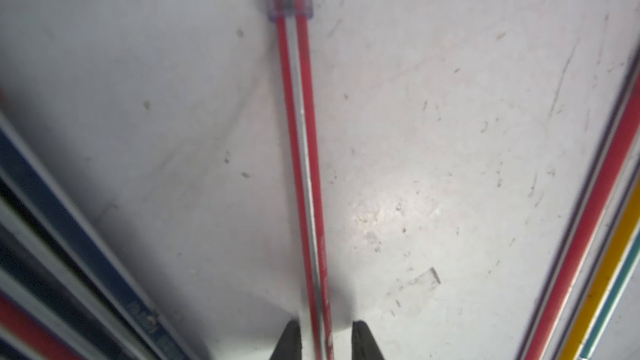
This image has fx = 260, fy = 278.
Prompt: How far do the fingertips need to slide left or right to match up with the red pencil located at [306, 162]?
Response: 0.3 inches to the left.

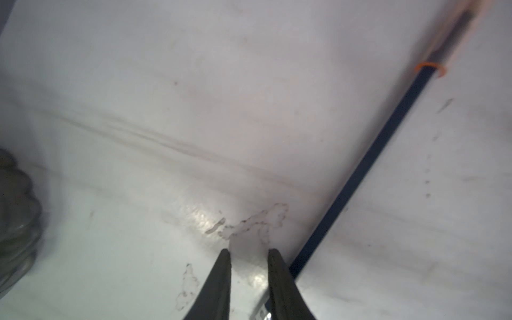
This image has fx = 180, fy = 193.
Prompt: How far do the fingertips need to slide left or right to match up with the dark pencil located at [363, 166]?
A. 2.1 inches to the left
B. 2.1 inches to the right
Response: B.

